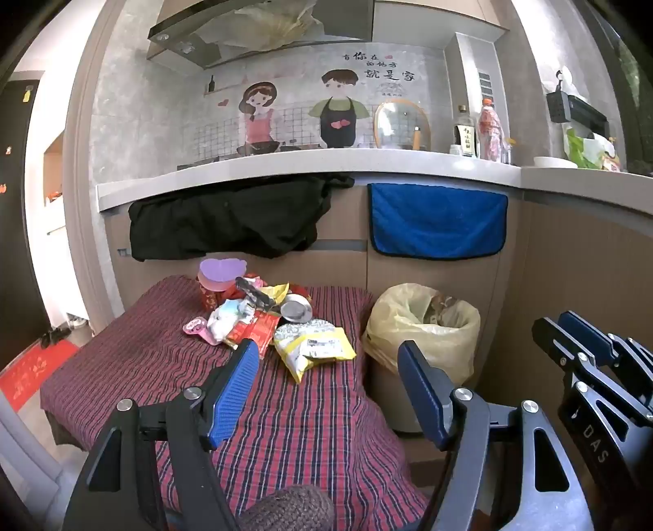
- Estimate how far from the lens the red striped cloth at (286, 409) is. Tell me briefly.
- Close to 27.3 cm.
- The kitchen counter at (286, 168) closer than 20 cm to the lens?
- No
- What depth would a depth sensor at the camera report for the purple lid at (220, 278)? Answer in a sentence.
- The purple lid at (220, 278) sits about 45.6 cm away.
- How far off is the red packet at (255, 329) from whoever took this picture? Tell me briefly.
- 40.0 cm, roughly.
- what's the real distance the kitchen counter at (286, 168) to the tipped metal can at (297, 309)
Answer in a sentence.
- It's about 31.3 cm.
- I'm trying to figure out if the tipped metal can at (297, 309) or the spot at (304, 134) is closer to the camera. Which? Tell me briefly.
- The tipped metal can at (297, 309).
